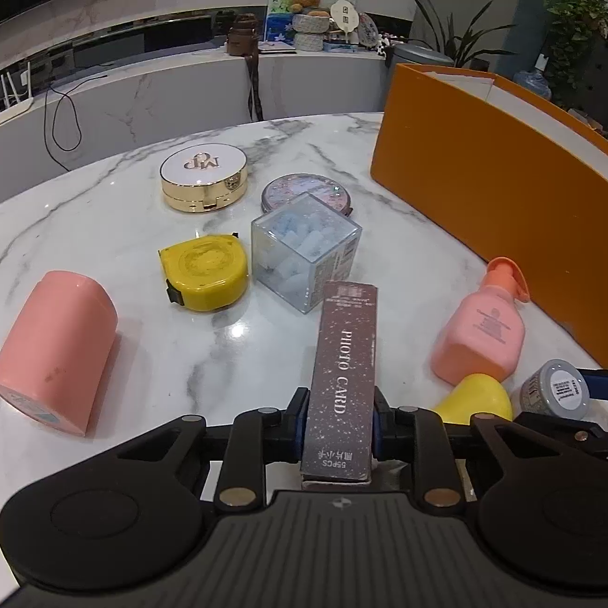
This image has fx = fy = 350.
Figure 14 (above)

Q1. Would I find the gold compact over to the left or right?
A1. Left.

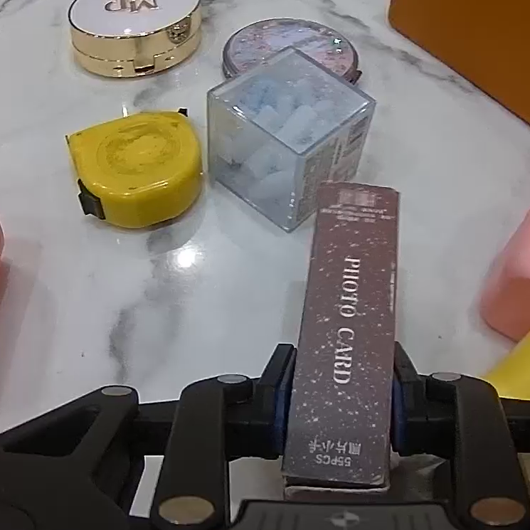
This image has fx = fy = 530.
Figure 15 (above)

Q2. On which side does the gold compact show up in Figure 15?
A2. Left.

